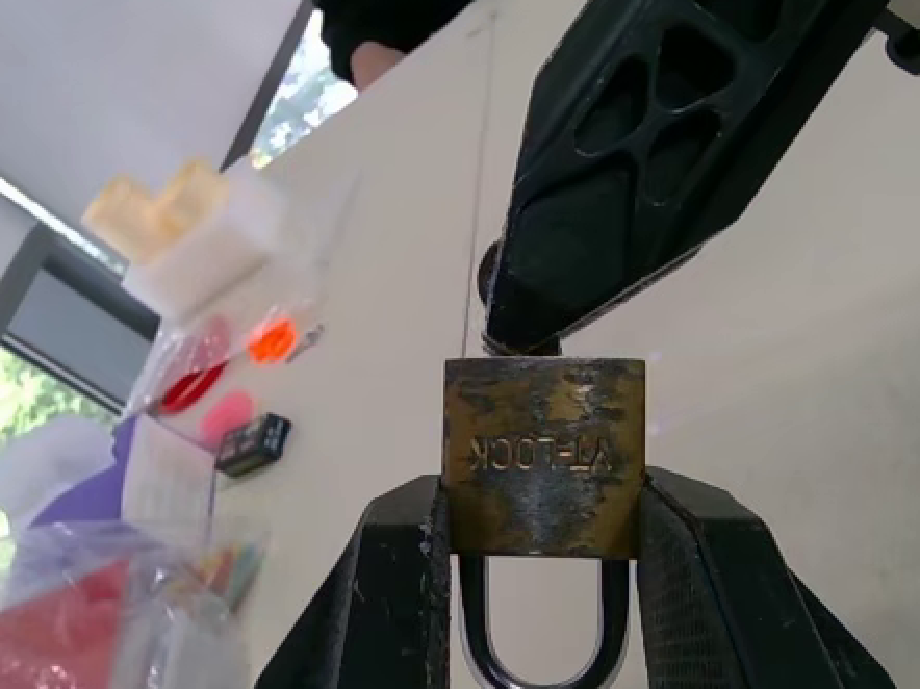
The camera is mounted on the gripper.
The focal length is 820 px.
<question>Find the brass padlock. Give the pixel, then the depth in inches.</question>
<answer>x=546, y=456, 4.0 inches</answer>
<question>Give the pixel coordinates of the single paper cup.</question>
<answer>I can't see the single paper cup here.</answer>
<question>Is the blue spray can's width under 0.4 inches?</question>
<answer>The camera can't see the blue spray can from here.</answer>
